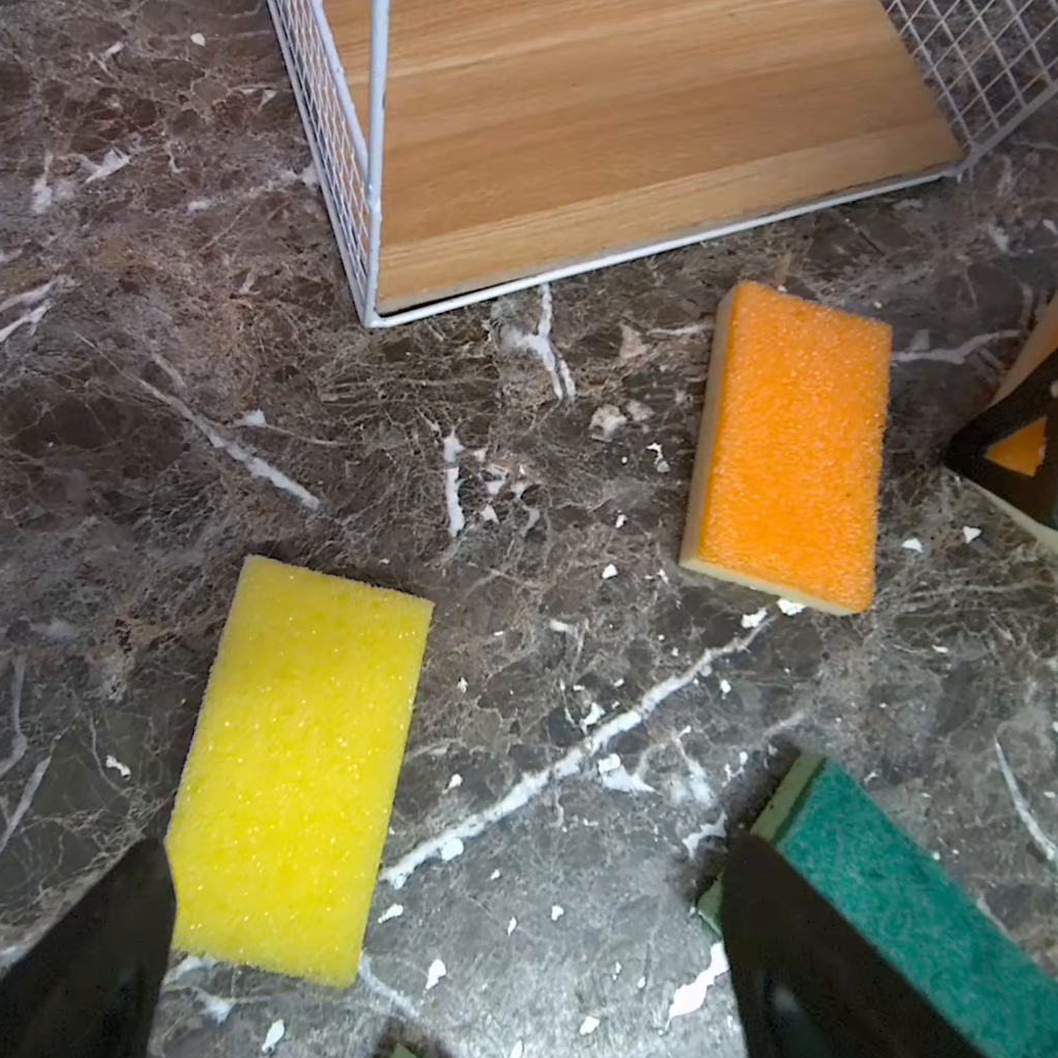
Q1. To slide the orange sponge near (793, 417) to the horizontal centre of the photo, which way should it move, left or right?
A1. left

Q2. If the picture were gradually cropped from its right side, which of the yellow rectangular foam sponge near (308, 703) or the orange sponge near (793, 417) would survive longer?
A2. the yellow rectangular foam sponge

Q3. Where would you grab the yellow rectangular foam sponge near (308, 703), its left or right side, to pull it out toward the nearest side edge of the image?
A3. left

